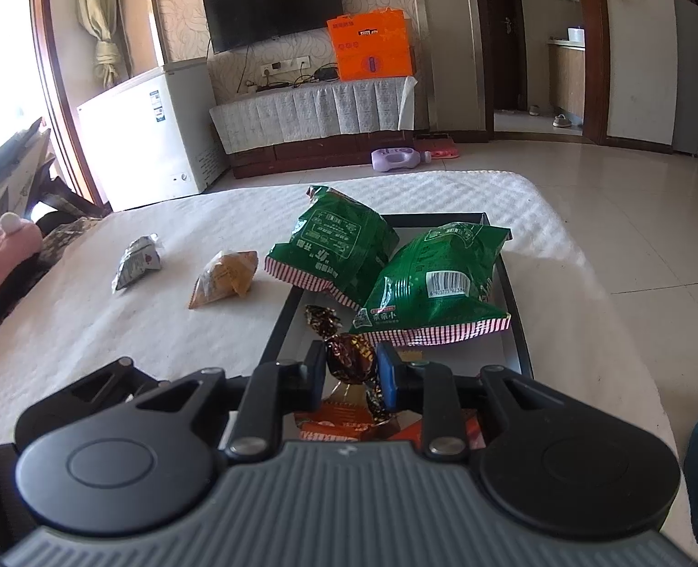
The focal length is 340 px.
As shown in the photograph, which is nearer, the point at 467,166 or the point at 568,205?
the point at 568,205

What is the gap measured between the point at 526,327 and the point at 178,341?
12.39 inches

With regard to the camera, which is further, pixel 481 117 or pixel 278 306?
pixel 481 117

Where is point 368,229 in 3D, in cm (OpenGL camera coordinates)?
(1.7, 4.5, -28.2)

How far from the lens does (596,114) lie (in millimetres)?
1767

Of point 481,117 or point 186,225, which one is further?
point 481,117

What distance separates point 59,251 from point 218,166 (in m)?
1.652

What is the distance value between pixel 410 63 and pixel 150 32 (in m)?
1.952

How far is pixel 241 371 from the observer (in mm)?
262

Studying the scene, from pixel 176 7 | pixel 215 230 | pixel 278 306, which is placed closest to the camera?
pixel 278 306

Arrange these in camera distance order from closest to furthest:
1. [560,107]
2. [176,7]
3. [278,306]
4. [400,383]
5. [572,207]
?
[400,383]
[278,306]
[572,207]
[176,7]
[560,107]

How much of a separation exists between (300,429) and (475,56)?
227.4 centimetres

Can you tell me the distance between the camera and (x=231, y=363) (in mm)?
270

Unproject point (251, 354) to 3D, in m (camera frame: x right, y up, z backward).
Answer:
(-0.082, -0.061, -0.276)

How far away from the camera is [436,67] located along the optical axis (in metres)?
1.761

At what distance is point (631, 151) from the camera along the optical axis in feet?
5.863

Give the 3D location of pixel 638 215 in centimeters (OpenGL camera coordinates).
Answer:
(134.9, 29.0, -111.5)

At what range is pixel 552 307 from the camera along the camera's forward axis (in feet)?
0.846

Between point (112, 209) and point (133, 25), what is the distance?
146.8 cm

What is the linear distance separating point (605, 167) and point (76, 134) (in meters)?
3.568

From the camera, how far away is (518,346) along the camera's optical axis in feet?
0.648

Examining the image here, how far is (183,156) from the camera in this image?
5.611 feet

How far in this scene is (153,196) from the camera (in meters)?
1.907
